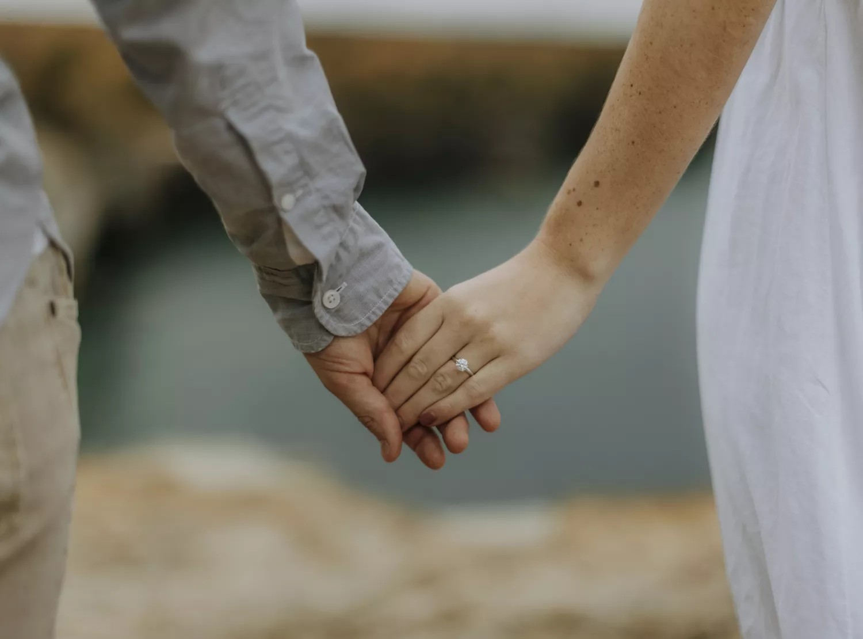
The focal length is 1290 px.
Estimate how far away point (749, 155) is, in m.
0.780
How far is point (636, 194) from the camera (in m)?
0.793
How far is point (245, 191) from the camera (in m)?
0.717
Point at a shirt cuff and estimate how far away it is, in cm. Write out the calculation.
Position in the image: (339, 288)
Edge pixels: (279, 324), (398, 250)
Span in the image = √((398 - 279)² + (324 - 250)²) = 140 px
True span ≈ 9.0 cm
Depth = focal length × true span / span in the image = 1290 × 9.0 / 140 = 82.9 cm
